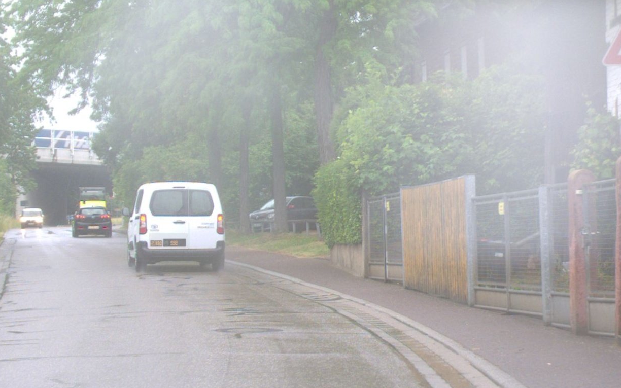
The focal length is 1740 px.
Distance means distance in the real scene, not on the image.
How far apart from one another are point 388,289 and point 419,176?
14.4ft

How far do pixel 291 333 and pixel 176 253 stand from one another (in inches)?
632

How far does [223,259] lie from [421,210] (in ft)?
30.4

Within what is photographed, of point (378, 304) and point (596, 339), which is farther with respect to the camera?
point (378, 304)

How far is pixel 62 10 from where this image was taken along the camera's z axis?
6448 centimetres

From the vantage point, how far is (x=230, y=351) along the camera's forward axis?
53.6 feet

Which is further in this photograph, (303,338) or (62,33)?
(62,33)

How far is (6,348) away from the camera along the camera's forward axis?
17658 mm

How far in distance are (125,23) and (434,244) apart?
3366cm

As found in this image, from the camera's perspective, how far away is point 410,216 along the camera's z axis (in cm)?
2776

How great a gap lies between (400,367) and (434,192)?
10668 millimetres

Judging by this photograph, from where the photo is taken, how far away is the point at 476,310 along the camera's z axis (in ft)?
72.0

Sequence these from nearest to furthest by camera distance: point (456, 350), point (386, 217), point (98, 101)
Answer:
point (456, 350) → point (386, 217) → point (98, 101)

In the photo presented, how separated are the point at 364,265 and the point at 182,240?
402 centimetres

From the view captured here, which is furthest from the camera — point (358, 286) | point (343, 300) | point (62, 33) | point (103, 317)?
point (62, 33)

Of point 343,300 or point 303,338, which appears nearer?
point 303,338

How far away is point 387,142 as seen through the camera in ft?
100.0

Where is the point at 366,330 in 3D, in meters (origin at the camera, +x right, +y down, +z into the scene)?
(0.61, 1.47, 18.88)

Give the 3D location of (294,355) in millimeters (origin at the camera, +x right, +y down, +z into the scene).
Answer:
(-150, 1448, 15671)

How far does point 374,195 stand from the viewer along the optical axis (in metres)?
30.4

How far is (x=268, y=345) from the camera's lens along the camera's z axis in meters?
16.9

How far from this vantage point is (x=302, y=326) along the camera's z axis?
63.0ft

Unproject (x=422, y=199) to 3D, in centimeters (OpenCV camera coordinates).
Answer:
(169, 8, 2618)
